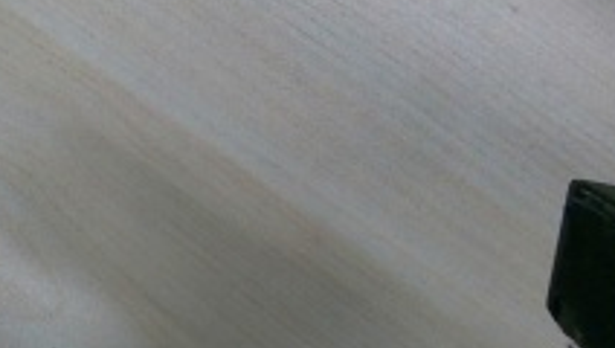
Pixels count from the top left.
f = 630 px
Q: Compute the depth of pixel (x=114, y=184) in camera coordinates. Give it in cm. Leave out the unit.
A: 13.1
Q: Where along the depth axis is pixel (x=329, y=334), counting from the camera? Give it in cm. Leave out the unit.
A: 14.1
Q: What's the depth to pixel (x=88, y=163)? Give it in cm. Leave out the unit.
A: 13.0
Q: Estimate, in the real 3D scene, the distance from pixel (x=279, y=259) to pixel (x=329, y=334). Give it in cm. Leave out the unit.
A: 2.0
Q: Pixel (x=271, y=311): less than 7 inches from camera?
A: Yes
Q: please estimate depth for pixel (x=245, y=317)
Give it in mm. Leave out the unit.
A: 137
